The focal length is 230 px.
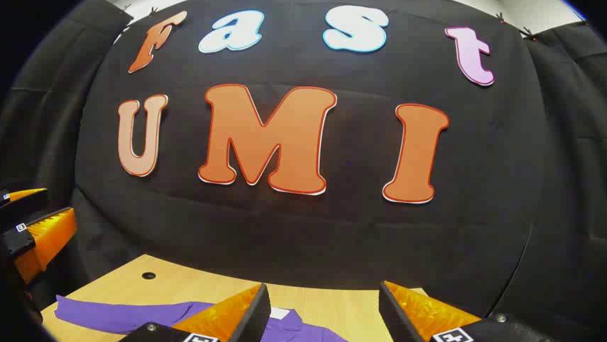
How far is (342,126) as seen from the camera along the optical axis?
1.779 ft

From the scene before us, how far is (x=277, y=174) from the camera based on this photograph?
571 mm

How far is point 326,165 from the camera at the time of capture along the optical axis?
0.56m

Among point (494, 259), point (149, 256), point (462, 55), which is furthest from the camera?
point (149, 256)

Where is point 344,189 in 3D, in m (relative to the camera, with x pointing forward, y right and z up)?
(0.573, 0.104, -0.052)

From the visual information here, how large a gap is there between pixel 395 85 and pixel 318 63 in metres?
0.21

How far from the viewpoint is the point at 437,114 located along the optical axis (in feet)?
1.69

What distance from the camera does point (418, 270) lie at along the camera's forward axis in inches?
23.98

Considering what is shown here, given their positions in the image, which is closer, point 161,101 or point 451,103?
point 451,103

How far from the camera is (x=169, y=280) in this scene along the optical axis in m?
0.58

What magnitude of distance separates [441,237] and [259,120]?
2.130 ft

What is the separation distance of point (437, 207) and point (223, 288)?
2.343 feet

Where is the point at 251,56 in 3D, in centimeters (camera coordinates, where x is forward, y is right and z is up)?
(53.4, -14.4, 35.3)

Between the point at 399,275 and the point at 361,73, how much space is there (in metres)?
0.70

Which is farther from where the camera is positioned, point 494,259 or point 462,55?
point 494,259

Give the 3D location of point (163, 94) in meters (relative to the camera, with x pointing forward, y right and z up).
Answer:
(0.566, -0.434, 0.277)

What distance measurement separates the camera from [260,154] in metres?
0.56

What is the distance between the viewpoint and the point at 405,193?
22.19 inches

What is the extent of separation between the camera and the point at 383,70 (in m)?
0.51

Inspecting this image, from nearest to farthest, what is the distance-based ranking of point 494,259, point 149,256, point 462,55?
point 462,55
point 494,259
point 149,256

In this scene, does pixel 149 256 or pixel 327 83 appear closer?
pixel 327 83

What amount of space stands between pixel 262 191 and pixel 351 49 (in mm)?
492

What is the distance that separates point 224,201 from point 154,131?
0.34m
